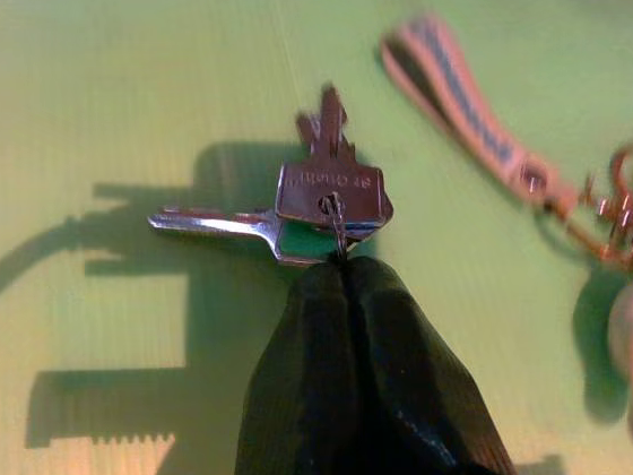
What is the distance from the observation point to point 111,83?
13.2cm

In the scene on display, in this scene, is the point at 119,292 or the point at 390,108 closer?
the point at 119,292

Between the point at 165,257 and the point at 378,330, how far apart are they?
6.8cm

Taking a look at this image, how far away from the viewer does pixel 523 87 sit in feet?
0.509

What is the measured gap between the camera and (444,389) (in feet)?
0.209

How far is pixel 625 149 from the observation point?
151 millimetres

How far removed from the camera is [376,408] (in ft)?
0.205

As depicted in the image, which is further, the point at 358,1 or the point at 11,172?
the point at 358,1

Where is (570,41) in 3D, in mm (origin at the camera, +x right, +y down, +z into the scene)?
(91, -70, 165)

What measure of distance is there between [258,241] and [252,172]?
0.021 m

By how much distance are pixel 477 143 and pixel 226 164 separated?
2.89 inches

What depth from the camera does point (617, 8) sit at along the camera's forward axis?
174 millimetres

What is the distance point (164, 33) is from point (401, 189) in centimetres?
8.8

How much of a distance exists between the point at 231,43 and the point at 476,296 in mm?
106

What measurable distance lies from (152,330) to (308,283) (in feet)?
0.150

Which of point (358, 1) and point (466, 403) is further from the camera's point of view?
point (358, 1)

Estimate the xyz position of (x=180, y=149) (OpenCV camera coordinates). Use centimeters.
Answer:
(-3.9, -2.5, 12.9)

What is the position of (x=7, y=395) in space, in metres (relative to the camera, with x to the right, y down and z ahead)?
(-0.071, 0.036, 0.104)

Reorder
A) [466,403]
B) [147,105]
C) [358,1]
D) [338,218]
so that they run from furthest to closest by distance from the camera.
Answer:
[358,1] > [147,105] > [338,218] > [466,403]

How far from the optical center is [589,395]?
0.124m

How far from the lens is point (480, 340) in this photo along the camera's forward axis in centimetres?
12.5

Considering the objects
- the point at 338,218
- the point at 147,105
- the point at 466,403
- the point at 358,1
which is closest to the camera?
the point at 466,403

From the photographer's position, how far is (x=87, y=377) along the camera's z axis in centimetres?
10.8
